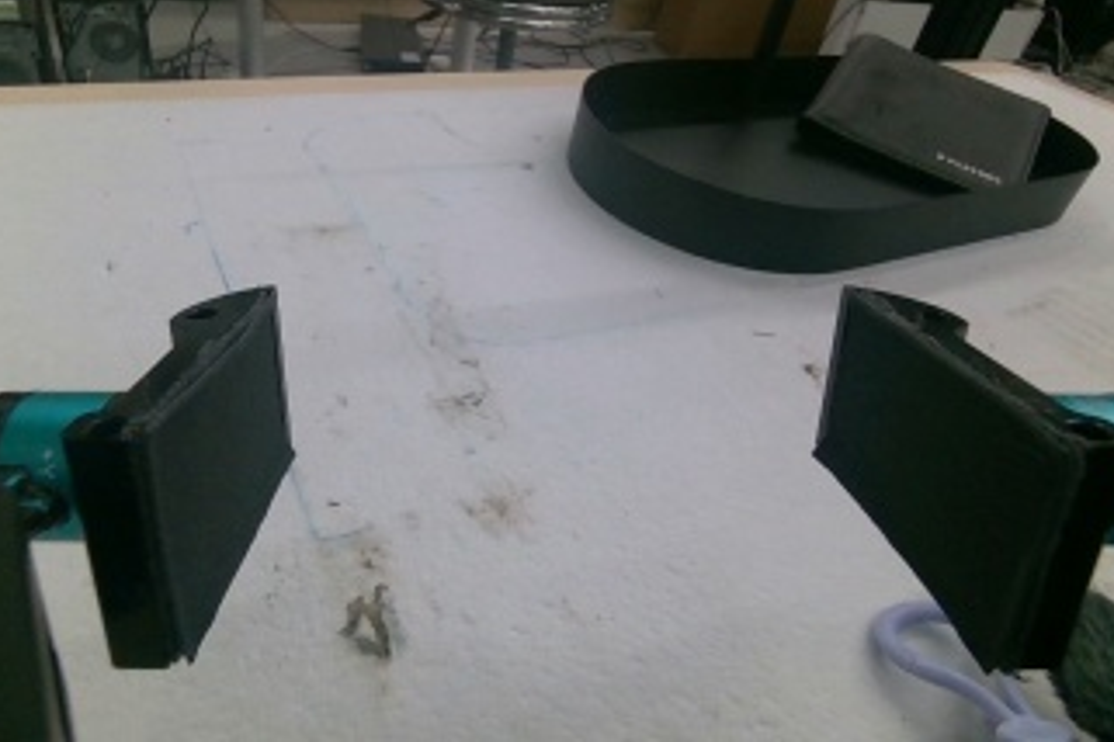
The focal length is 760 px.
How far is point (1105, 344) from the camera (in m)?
0.29
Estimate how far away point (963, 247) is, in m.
0.34
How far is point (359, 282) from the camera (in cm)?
25.8
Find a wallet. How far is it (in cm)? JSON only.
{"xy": [904, 109], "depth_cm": 40.8}
